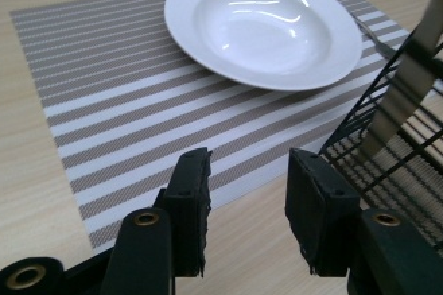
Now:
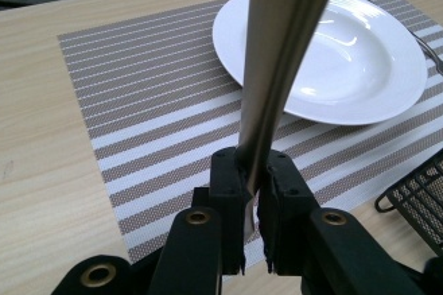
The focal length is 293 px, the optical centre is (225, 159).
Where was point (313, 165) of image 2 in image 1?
[260, 129]
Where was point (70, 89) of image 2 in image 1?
[23, 62]
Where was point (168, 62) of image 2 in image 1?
[124, 39]
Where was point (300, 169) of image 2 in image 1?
[248, 132]
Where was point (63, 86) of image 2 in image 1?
[16, 59]
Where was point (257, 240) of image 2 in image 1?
hidden
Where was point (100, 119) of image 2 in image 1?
[53, 89]
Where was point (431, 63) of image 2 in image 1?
[371, 44]
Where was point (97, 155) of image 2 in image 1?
[50, 122]
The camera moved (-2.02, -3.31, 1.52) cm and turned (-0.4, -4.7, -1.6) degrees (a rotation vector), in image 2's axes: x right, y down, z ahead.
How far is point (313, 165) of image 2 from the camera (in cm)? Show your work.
In image 1: (260, 129)
Lens distortion: small
With the camera's turn undone = (260, 129) rotated by (0.4, 4.7, 1.6) degrees = (286, 128)
Shift in y = 128 - 165 = -37 px
Pixels from centre = 128 - 159 = -31 px
Depth = (focal length * move down - pixels from centre * move ahead) / shift = (293 * (-3.31) - (-31) * 1.52) / (-37) = (-969.83 - (-47.12)) / (-37) = -922.71 / (-37) = 24.9 cm
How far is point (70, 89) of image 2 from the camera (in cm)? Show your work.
In image 1: (23, 62)
Lens distortion: small
With the camera's turn undone = (23, 62) rotated by (0.4, 4.7, 1.6) degrees = (59, 60)
Shift in y = 60 - 89 = -29 px
Pixels from centre = 60 - 159 = -99 px
Depth = (focal length * move down - pixels from centre * move ahead) / shift = (293 * (-3.31) - (-99) * 1.52) / (-29) = (-969.83 - (-150.48)) / (-29) = -819.35 / (-29) = 28.3 cm
